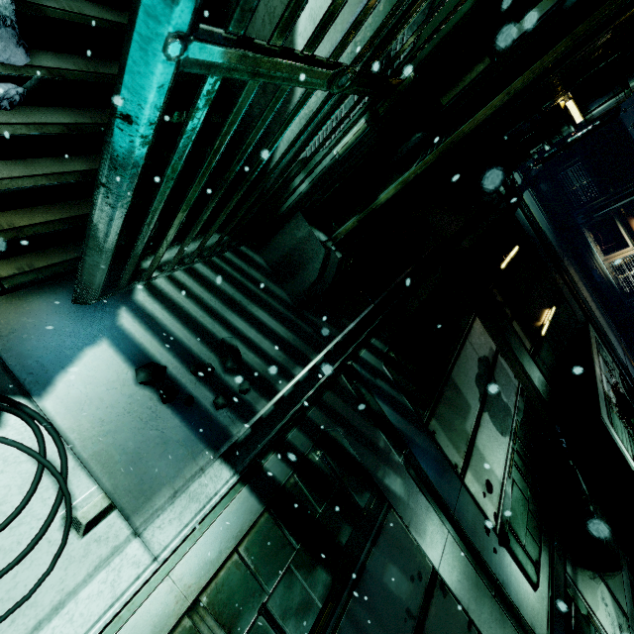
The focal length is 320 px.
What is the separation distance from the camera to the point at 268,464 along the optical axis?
6.75ft

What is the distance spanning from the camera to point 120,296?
1.87 meters

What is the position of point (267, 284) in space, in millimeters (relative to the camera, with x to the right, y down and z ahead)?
(-403, -265, 2607)

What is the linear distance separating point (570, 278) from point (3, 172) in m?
10.4

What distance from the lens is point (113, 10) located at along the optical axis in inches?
62.1

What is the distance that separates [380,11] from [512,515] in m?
4.72

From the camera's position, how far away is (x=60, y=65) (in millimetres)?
1455

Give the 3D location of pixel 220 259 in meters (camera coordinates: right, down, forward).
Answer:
(-0.73, -0.44, 2.41)

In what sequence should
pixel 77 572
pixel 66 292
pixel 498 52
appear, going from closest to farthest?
pixel 77 572, pixel 498 52, pixel 66 292

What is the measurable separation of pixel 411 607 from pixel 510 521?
195cm

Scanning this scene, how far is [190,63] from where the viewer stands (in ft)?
2.52

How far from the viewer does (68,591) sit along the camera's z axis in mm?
1319

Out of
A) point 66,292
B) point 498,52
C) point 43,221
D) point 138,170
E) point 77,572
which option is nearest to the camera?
point 138,170

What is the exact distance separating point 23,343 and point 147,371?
55 centimetres

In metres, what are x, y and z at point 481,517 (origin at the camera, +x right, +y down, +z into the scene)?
(1.70, 2.07, 3.26)

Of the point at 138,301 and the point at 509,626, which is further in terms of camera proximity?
the point at 509,626

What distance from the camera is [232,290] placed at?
2.37m

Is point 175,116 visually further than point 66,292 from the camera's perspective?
Yes

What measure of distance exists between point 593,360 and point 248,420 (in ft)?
24.4

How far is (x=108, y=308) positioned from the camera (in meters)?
1.80

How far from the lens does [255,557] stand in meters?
1.81

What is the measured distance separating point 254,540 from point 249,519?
4.4 inches

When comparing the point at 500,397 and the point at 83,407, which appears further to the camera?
the point at 500,397
